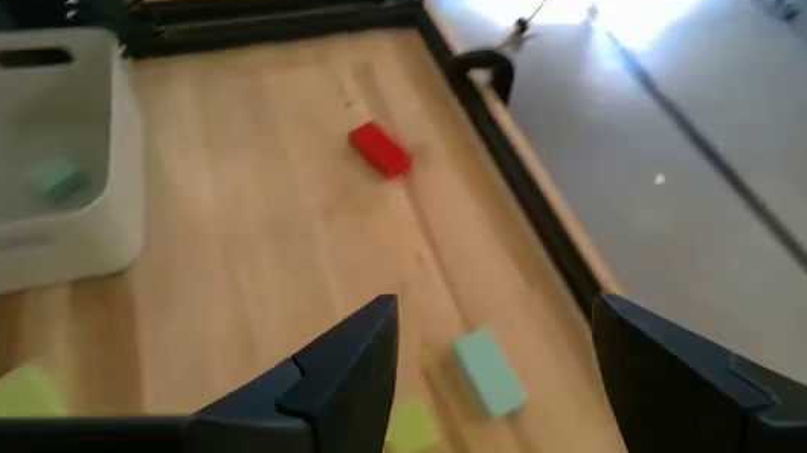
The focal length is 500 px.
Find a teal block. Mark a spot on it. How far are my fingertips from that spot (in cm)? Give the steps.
Where the fingertips would meet: pixel (503, 312), depth ~ 10.9 cm
Teal block: pixel (488, 372), depth ~ 35.9 cm
Forward = object depth - fingertip depth = 35.9 - 10.9 = 25.0 cm
Right of the fingertips ~ 1.4 cm
Down from the fingertips ~ 8.7 cm
Straight-line distance = sqrt(forward**2 + right**2 + down**2) = sqrt(25.0**2 + 1.4**2 + 8.7**2) = 26.5 cm
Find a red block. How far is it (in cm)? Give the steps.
Pixel: (380, 147)
Opposite edges: (357, 128), (404, 174)
Span in the image = sqrt((404 - 357)**2 + (174 - 128)**2) = 66 px
Real span ~ 6.6 cm
Depth = focal length * real span / span in the image = 500 * 6.6 / 66 = 50.0 cm
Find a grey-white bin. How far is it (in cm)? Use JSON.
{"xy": [49, 243], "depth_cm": 32.5}
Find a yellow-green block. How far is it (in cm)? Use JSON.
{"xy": [412, 432], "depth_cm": 31.5}
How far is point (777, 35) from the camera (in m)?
2.498
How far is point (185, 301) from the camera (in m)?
0.372
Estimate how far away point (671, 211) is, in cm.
170.8
